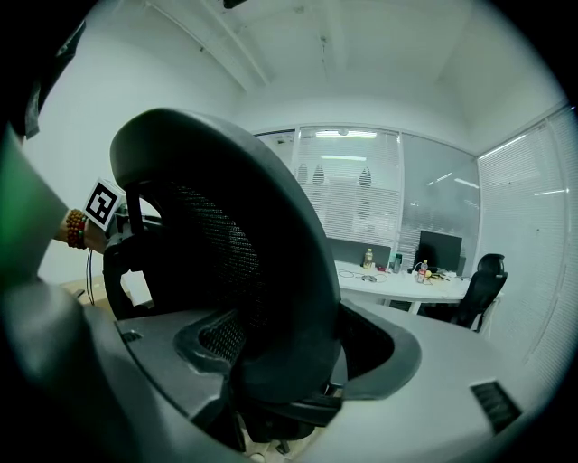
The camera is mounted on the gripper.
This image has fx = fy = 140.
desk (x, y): (398, 285)
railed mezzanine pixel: not in this picture
